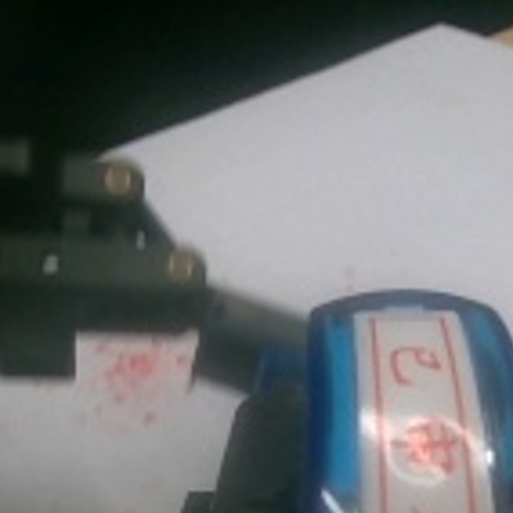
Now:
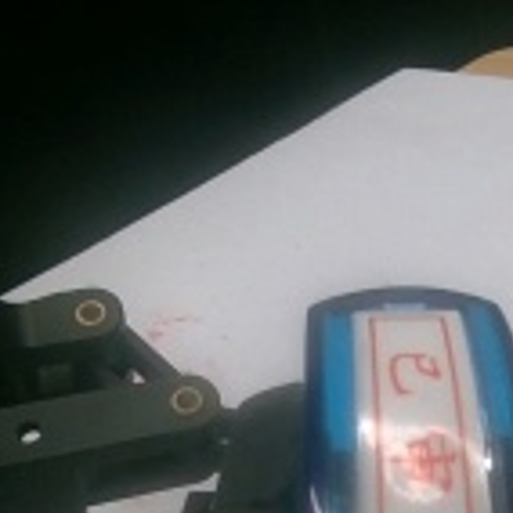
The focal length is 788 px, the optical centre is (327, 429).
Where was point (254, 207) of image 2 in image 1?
[271, 146]
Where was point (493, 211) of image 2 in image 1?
[507, 196]
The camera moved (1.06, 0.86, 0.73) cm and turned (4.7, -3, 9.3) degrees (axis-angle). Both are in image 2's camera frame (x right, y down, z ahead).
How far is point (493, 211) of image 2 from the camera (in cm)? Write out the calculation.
Match in image 1: (507, 196)
Lens distortion: small
With the camera's turn undone = (507, 196) rotated by (-4.7, 3, -9.3) degrees = (512, 233)
Shift in y = 233 - 211 = 22 px
Pixels from centre = 233 - 429 = -196 px
Depth = (focal length * move down - pixels from centre * move ahead) / shift = (788 * 0.86 - (-196) * 0.73) / 22 = (677.68 - (-143.08)) / 22 = 820.76 / 22 = 37.3 cm
